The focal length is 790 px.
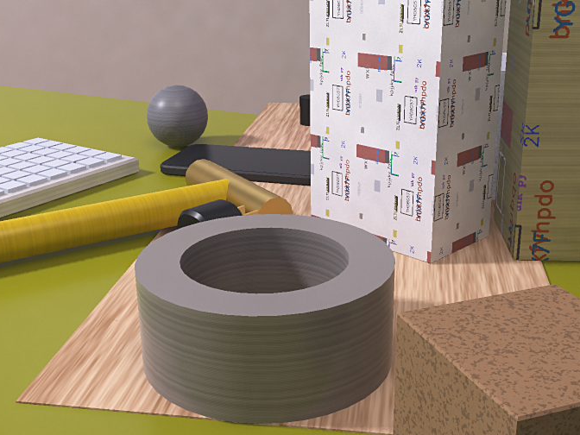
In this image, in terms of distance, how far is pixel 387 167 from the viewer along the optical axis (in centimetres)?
47.2

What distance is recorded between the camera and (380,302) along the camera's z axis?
1.078 feet

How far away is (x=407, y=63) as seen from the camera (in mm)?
443

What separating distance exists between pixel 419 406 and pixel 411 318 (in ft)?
0.096

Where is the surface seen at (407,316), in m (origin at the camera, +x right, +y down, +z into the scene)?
(0.039, 0.033, 0.268)

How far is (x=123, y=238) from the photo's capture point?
1.694ft

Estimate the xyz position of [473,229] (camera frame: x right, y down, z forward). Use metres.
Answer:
(0.112, 0.007, 0.492)

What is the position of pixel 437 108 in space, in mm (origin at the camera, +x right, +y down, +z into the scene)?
(80, -59, 436)

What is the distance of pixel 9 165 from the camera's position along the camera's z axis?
629 mm

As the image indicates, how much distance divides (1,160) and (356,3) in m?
0.337

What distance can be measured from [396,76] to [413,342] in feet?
0.737

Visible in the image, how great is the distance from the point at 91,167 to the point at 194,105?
0.415 feet

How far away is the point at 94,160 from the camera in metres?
0.636

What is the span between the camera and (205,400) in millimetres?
320

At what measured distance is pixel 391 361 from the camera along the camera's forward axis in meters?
0.358

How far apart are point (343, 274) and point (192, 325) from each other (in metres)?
0.069

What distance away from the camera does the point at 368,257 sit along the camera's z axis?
354 millimetres
